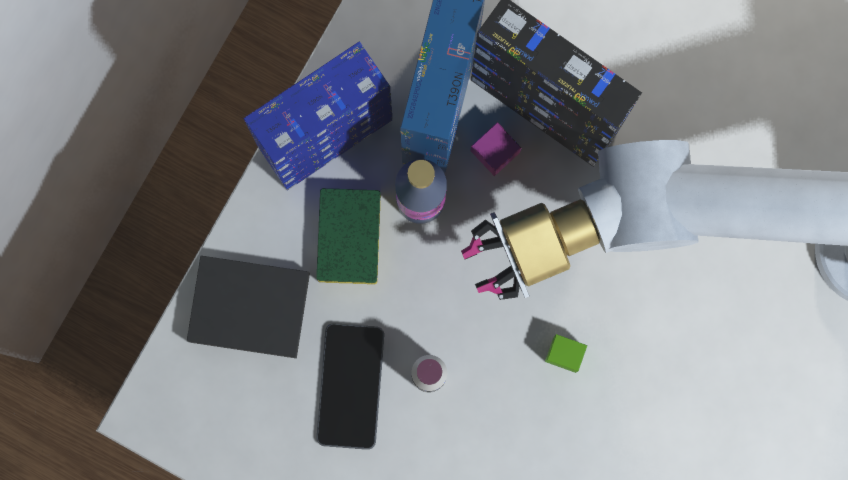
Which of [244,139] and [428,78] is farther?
[244,139]

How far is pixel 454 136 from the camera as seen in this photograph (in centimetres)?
247.0

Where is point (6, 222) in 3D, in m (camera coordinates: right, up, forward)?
(-0.557, 0.023, 2.682)

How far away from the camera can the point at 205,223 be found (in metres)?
3.396

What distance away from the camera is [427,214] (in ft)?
7.823

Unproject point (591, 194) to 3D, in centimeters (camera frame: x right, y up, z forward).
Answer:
(19.0, 5.2, 228.4)

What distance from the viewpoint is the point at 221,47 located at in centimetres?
342.8

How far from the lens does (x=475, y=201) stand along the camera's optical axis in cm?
247.3

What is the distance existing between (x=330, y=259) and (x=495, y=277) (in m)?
0.228

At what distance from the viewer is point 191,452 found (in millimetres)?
2439

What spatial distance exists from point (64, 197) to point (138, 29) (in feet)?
0.934

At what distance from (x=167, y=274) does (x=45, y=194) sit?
0.603m

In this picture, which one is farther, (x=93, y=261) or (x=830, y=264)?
(x=93, y=261)

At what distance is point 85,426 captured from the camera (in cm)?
335.8

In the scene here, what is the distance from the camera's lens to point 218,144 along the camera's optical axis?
3.410m

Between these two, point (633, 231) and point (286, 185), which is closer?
point (633, 231)

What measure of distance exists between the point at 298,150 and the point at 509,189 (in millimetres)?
326
